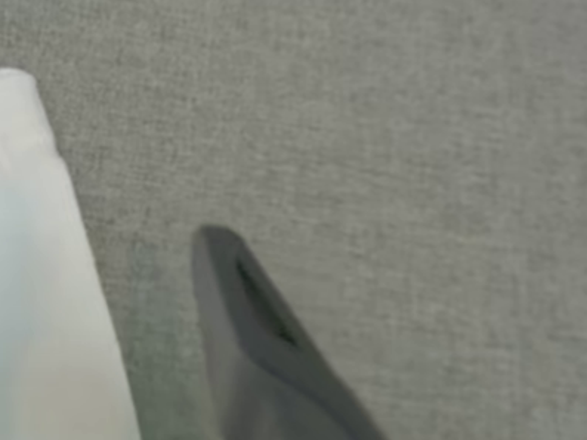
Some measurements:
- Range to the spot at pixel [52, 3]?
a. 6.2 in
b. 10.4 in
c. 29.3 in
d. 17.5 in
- a. 6.2 in
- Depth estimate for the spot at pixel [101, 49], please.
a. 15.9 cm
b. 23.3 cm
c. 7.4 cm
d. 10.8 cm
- a. 15.9 cm
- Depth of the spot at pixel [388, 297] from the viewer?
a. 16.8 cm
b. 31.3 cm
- a. 16.8 cm
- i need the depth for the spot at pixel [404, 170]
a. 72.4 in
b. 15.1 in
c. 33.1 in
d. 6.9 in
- d. 6.9 in
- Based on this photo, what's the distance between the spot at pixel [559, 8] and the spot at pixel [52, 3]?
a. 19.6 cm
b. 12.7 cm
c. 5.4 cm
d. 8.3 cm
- b. 12.7 cm
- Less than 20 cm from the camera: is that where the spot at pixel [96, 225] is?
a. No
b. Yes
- b. Yes
